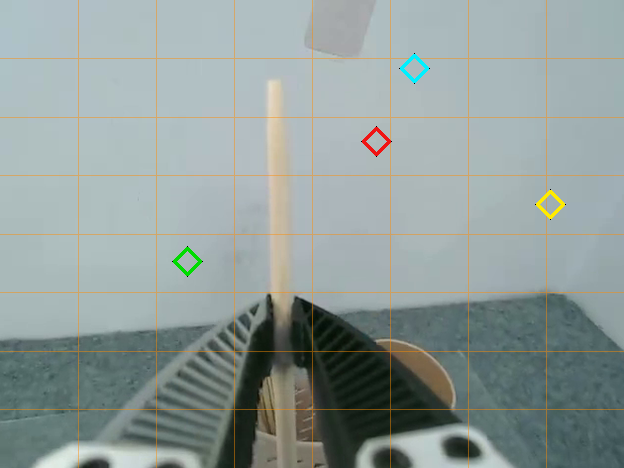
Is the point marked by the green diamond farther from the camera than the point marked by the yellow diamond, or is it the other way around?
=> point marked by the yellow diamond
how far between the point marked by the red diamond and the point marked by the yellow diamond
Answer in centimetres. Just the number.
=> 31.2
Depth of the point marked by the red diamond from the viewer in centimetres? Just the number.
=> 51.9
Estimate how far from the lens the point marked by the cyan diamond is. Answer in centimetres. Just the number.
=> 47.5
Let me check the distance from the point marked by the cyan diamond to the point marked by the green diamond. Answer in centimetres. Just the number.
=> 34.4
